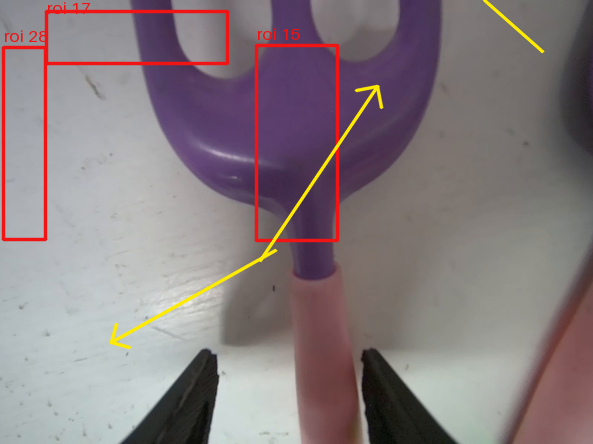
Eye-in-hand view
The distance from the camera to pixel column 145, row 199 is 8.7cm.
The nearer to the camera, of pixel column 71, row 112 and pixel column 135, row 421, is pixel column 71, row 112.
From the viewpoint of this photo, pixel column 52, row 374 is 10.5cm away.
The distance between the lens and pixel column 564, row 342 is 10.8cm.
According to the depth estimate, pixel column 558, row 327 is 10.8cm from the camera.
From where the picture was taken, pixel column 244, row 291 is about 10.0cm away.
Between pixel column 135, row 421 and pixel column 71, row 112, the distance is 12.6cm.
